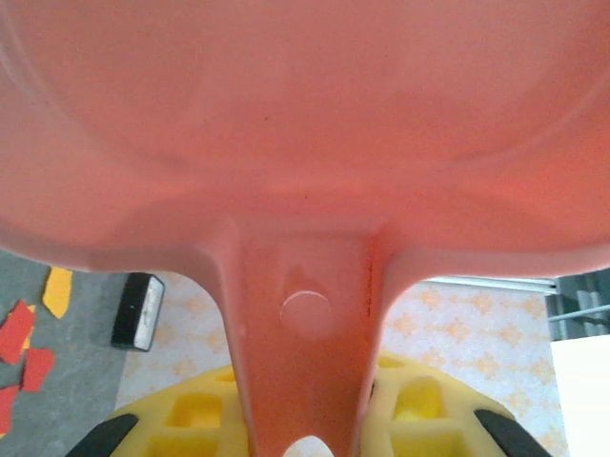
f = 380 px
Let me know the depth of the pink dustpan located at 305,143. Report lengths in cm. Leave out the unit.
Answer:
7.8
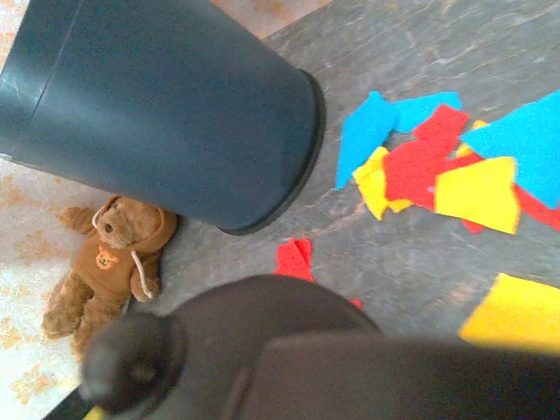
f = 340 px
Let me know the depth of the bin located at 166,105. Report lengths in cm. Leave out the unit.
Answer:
27.0
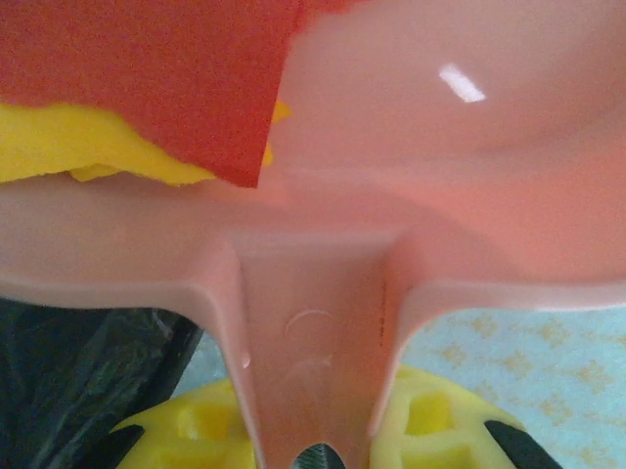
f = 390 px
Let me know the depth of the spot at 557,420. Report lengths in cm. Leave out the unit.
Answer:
69.2
